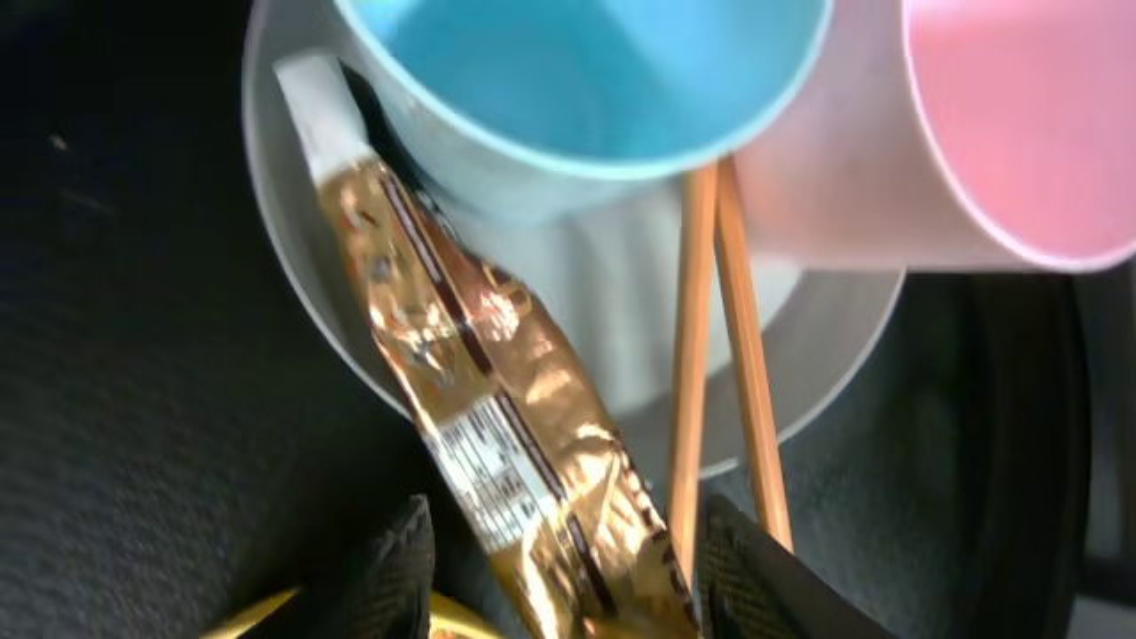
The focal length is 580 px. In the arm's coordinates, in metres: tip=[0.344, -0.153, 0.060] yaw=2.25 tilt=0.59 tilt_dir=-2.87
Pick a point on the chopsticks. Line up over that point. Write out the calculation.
Chopsticks: pixel (693, 355)
Where the gripper would land: (536, 496)
Gap right in the image ≈ 0.043 m
Gap up in the image ≈ 0.028 m
Image right, in the arm's axes = (cos(yaw), sin(yaw)) = (cos(2.25), sin(2.25)) = (-0.628, 0.778)
Image up, in the arm's axes = (-sin(yaw), cos(yaw)) = (-0.778, -0.628)
Move = gap right × image right + gap up × image up = 0.043 × (-0.628, 0.778) + 0.028 × (-0.778, -0.628) = (-0.049, 0.016) m
New position = tip + move = (0.344, -0.153) + (-0.049, 0.016) = (0.295, -0.137) m
Distance to move = √((-0.049)² + 0.016²) = 0.052 m
Lined up before moving (within 0.02 m)? 0.052 ≥ 0.02, so no
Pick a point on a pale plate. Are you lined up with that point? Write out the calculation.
Pale plate: pixel (799, 338)
Where the gripper would land: (536, 496)
Gap right in the image ≈ 0.090 m
Gap up in the image ≈ 0.035 m
Image right, in the arm's axes = (cos(yaw), sin(yaw)) = (cos(2.25), sin(2.25)) = (-0.628, 0.778)
Image up, in the arm's axes = (-sin(yaw), cos(yaw)) = (-0.778, -0.628)
Move = gap right × image right + gap up × image up = 0.090 × (-0.628, 0.778) + 0.035 × (-0.778, -0.628) = (-0.084, 0.048) m
New position = tip + move = (0.344, -0.153) + (-0.084, 0.048) = (0.260, -0.105) m
Distance to move = √((-0.084)² + 0.048²) = 0.097 m
Lined up (within 0.02 m)? 0.097 ≥ 0.02, so no
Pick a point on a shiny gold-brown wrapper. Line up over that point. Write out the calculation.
Shiny gold-brown wrapper: pixel (480, 373)
Where the gripper would land: (536, 496)
Gap right in the image ≈ -0.011 m
Gap up in the image ≈ 0.024 m
Image right, in the arm's axes = (cos(yaw), sin(yaw)) = (cos(2.25), sin(2.25)) = (-0.628, 0.778)
Image up, in the arm's axes = (-sin(yaw), cos(yaw)) = (-0.778, -0.628)
Move = gap right × image right + gap up × image up = -0.011 × (-0.628, 0.778) + 0.024 × (-0.778, -0.628) = (-0.012, -0.024) m
New position = tip + move = (0.344, -0.153) + (-0.012, -0.024) = (0.332, -0.177) m
Distance to move = √((-0.012)² + (-0.024)²) = 0.027 m
Lined up before moving (within 0.02 m)? 0.027 ≥ 0.02, so no
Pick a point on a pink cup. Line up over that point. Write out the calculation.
Pink cup: pixel (1021, 125)
Where the gripper would land: (536, 496)
Gap right in the image ≈ 0.105 m
Gap up in the image ≈ 0.080 m
Image right, in the arm's axes = (cos(yaw), sin(yaw)) = (cos(2.25), sin(2.25)) = (-0.628, 0.778)
Image up, in the arm's axes = (-sin(yaw), cos(yaw)) = (-0.778, -0.628)
Move = gap right × image right + gap up × image up = 0.105 × (-0.628, 0.778) + 0.080 × (-0.778, -0.628) = (-0.128, 0.031) m
New position = tip + move = (0.344, -0.153) + (-0.128, 0.031) = (0.216, -0.122) m
Distance to move = √((-0.128)² + 0.031²) = 0.132 m
Lined up before moving (within 0.02 m)? 0.132 ≥ 0.02, so no
